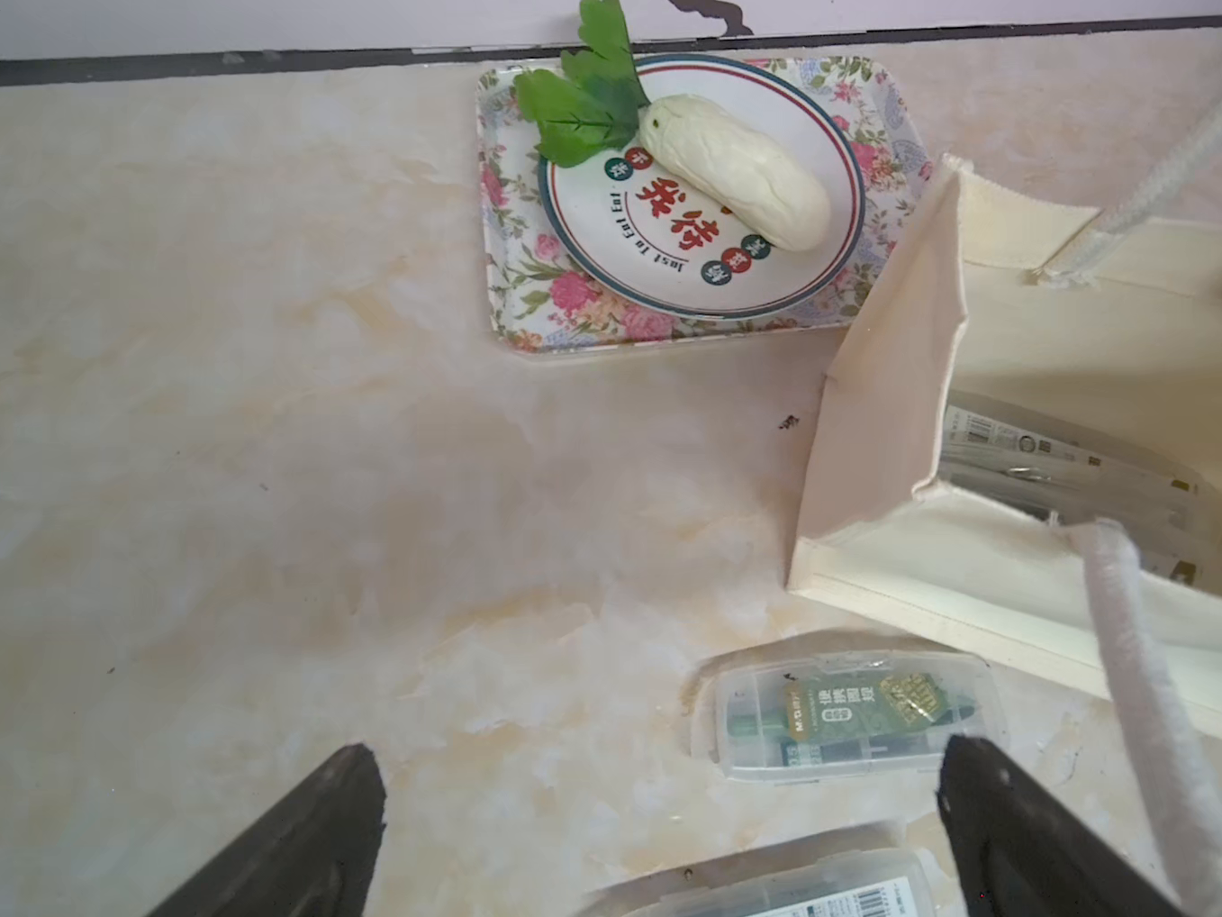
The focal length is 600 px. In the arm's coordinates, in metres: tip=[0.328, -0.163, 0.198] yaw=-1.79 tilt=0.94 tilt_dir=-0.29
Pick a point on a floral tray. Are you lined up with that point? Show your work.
Floral tray: pixel (554, 309)
Going straight down, the gripper lands at: (614, 776)
Offset right in the picture ≈ -0.040 m
Offset up in the picture ≈ 0.223 m
Picture right, in the arm's axes = (cos(yaw), sin(yaw)) = (cos(-1.79), sin(-1.79)) = (-0.217, -0.976)
Picture up, in the arm's axes = (-sin(yaw), cos(yaw)) = (0.976, -0.217)
Move = offset right * picture right + offset up * picture up = -0.040 * (-0.217, -0.976) + 0.223 * (0.976, -0.217) = (0.226, -0.009) m
Target = tip + move = (0.328, -0.163) + (0.226, -0.009) = (0.554, -0.172) m
Distance to move = sqrt(0.226^2 + (-0.009)^2) = 0.226 m
Lined up (within 0.02 m)? 0.226 >= 0.02, so no
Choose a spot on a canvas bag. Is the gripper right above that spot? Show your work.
Canvas bag: pixel (1166, 354)
Going straight down, the gripper lands at: (614, 776)
Offset right in the picture ≈ 0.219 m
Offset up in the picture ≈ 0.144 m
Picture right, in the arm's axes = (cos(yaw), sin(yaw)) = (cos(-1.79), sin(-1.79)) = (-0.217, -0.976)
Picture up, in the arm's axes = (-sin(yaw), cos(yaw)) = (0.976, -0.217)
Move = offset right * picture right + offset up * picture up = 0.219 * (-0.217, -0.976) + 0.144 * (0.976, -0.217) = (0.093, -0.245) m
Target = tip + move = (0.328, -0.163) + (0.093, -0.245) = (0.421, -0.408) m
Distance to move = sqrt(0.093^2 + (-0.245)^2) = 0.262 m
Lined up (within 0.02 m)? 0.262 >= 0.02, so no
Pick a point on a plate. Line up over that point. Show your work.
Plate: pixel (662, 245)
Going straight down, the gripper lands at: (614, 776)
Offset right in the picture ≈ 0.021 m
Offset up in the picture ≈ 0.266 m
Picture right, in the arm's axes = (cos(yaw), sin(yaw)) = (cos(-1.79), sin(-1.79)) = (-0.217, -0.976)
Picture up, in the arm's axes = (-sin(yaw), cos(yaw)) = (0.976, -0.217)
Move = offset right * picture right + offset up * picture up = 0.021 * (-0.217, -0.976) + 0.266 * (0.976, -0.217) = (0.255, -0.078) m
Target = tip + move = (0.328, -0.163) + (0.255, -0.078) = (0.583, -0.241) m
Distance to move = sqrt(0.255^2 + (-0.078)^2) = 0.267 m
Lined up already (within 0.02 m)? 0.267 >= 0.02, so no
